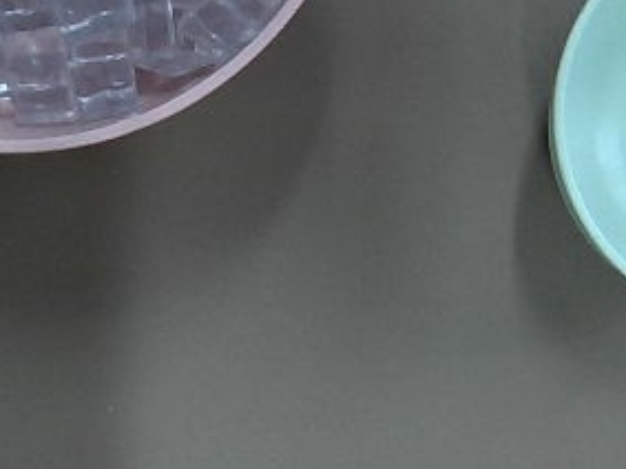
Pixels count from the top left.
What's the depth to pixel (89,14)?
(1) 0.076 meters
(2) 0.157 meters
(3) 0.326 meters
(4) 0.674 meters
Answer: 3
what is distance of pixel (273,399) to the camera
(1) 0.381 meters
(2) 0.176 meters
Answer: 1
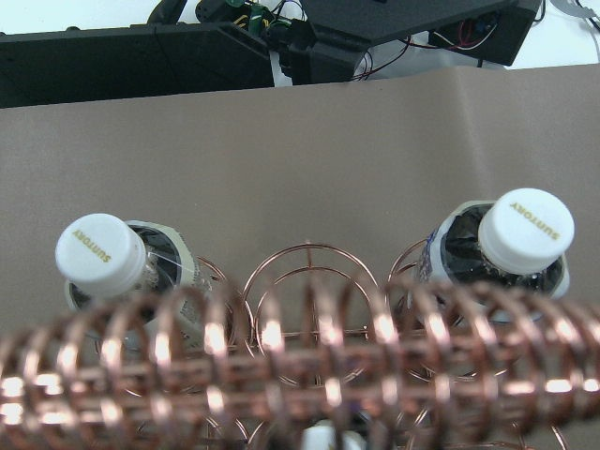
What's the depth to pixel (227,198)?
(1) 0.195 meters
(2) 0.411 meters
Answer: 2
what is distance of pixel (452,246) to the camera
(1) 0.199 meters
(2) 0.401 meters
Answer: 1
